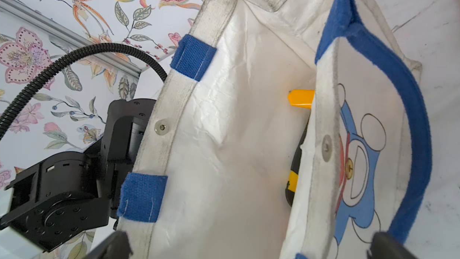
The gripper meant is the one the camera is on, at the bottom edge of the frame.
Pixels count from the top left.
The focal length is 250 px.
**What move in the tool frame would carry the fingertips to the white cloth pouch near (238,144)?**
Left 1.4cm / down 9.1cm / forward 19.7cm

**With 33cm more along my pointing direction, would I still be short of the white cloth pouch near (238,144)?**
Nope

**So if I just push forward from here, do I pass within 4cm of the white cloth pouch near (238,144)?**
Nope

